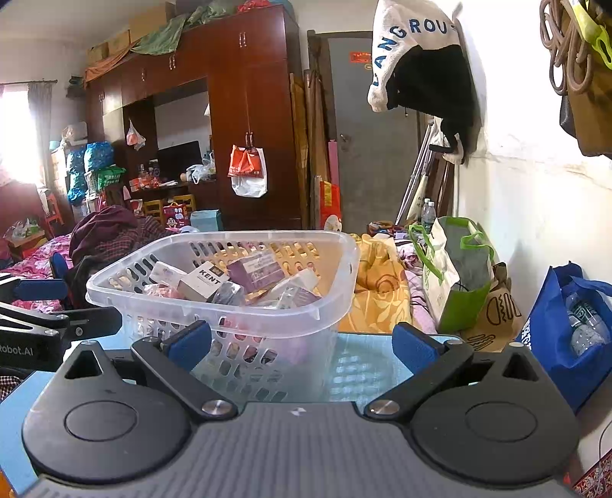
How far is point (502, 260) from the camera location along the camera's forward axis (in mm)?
831

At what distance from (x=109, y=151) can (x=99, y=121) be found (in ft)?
1.720

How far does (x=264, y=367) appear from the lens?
0.718ft

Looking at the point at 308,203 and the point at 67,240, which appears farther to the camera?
the point at 308,203

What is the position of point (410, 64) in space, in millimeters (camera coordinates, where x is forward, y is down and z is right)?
(890, -756, 429)

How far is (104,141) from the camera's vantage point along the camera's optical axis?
8.502 feet

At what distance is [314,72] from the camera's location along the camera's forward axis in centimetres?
233.9

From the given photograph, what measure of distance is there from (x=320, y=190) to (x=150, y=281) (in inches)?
88.90

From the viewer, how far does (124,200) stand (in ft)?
8.650

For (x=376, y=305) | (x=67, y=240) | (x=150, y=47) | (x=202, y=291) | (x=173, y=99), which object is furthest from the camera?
(x=173, y=99)

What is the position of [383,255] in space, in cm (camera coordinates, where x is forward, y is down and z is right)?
(106.2, 0.2, 30.8)

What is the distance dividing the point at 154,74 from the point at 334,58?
5.919 feet

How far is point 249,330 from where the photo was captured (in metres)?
0.185

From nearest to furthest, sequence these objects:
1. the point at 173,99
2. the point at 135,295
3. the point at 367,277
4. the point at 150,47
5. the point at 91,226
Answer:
the point at 135,295 → the point at 367,277 → the point at 91,226 → the point at 150,47 → the point at 173,99

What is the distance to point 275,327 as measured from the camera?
181 mm

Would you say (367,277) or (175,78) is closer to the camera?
(367,277)

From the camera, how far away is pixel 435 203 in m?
1.451

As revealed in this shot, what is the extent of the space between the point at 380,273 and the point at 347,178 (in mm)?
1745

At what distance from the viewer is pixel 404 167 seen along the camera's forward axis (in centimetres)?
241.3

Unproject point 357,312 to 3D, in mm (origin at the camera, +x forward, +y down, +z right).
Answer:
(867, 178, 169)

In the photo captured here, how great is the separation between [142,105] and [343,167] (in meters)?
2.436

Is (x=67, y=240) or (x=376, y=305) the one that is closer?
(x=376, y=305)

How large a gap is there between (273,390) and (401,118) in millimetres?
2597
